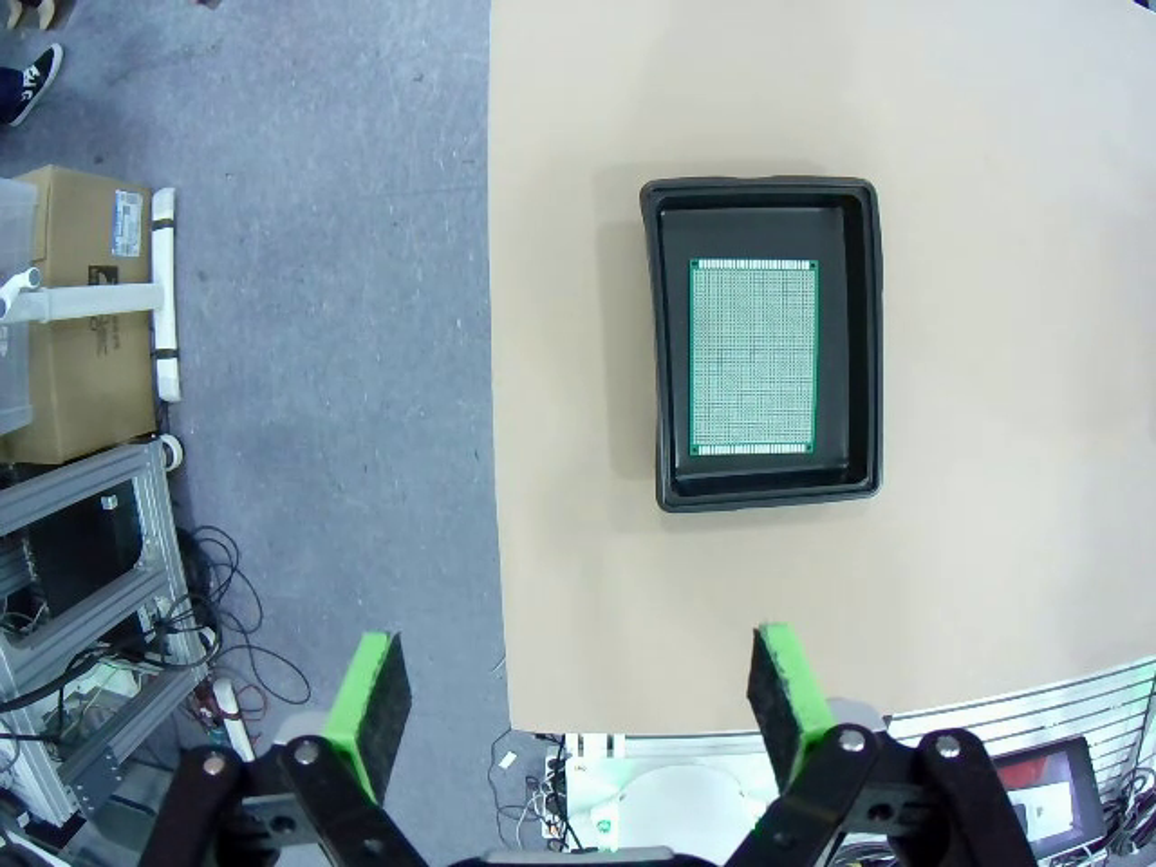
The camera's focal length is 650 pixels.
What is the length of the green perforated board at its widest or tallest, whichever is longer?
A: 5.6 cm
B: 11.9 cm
B
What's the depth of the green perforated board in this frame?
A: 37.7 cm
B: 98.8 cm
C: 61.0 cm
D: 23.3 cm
A
